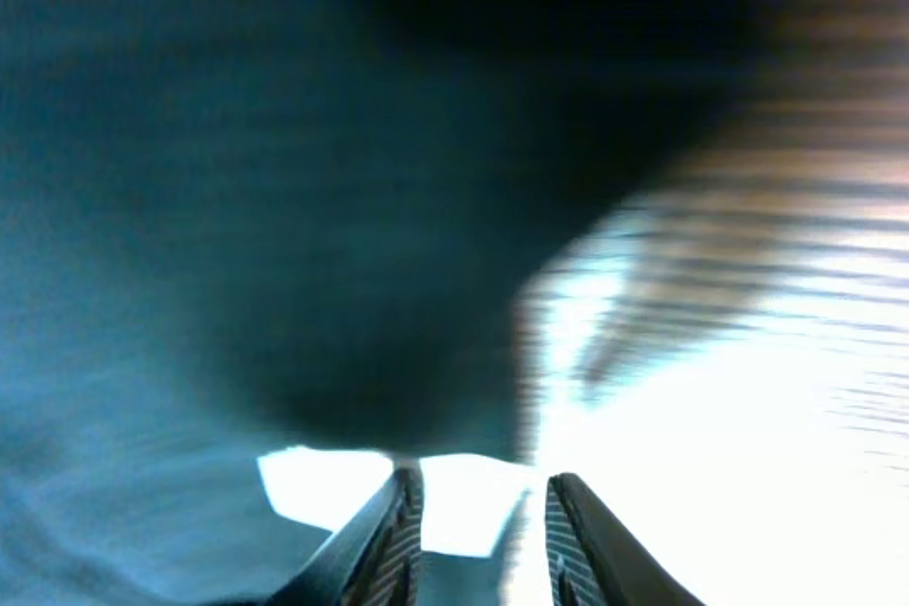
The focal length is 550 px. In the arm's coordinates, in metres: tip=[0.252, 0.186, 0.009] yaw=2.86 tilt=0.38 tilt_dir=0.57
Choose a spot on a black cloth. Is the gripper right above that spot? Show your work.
Black cloth: at (271, 184)
Going straight down, the gripper lands at: (501, 429)
Offset right in the picture ~ -0.037 m
Offset up in the picture ~ 0.048 m
Picture right, in the arm's axes = (cos(yaw), sin(yaw)) = (cos(2.86), sin(2.86)) = (-0.961, 0.278)
Picture up, in the arm's axes = (-sin(yaw), cos(yaw)) = (-0.278, -0.961)
Move = offset right * picture right + offset up * picture up = -0.037 * (-0.961, 0.278) + 0.048 * (-0.278, -0.961) = (0.022, -0.056) m
Goal = tip + move = (0.252, 0.186) + (0.022, -0.056) = (0.274, 0.130) m
Distance to move = sqrt(0.022**2 + (-0.056)**2) = 0.060 m
Lined up (within 0.02 m)? 0.060 >= 0.02, so no
